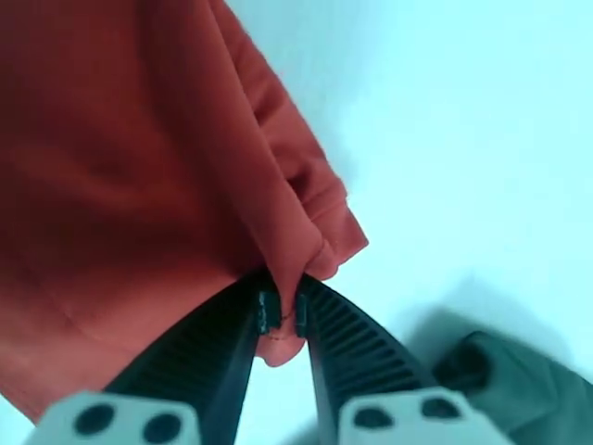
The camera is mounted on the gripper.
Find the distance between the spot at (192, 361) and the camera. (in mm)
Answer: about 90 mm
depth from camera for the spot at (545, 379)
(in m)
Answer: about 0.168 m
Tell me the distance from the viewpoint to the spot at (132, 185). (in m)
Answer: about 0.134 m
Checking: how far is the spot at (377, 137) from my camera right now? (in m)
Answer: about 0.153 m
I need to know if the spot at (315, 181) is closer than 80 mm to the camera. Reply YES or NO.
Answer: NO
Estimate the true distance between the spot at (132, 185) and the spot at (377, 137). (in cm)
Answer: about 8.6 cm
